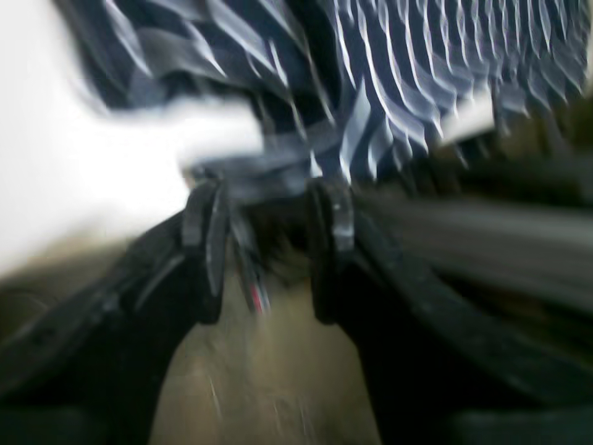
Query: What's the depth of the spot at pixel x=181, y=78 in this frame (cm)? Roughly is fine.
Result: The depth is 22 centimeters.
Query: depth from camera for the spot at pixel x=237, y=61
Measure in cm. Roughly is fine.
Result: Approximately 24 centimeters.
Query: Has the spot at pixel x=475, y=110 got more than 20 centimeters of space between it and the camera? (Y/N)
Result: Y.
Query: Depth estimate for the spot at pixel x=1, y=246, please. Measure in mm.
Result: 184 millimeters.
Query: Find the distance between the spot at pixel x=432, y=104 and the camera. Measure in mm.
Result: Maybe 352 millimeters.
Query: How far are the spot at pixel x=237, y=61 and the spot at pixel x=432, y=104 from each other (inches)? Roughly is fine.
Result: approx 8 inches
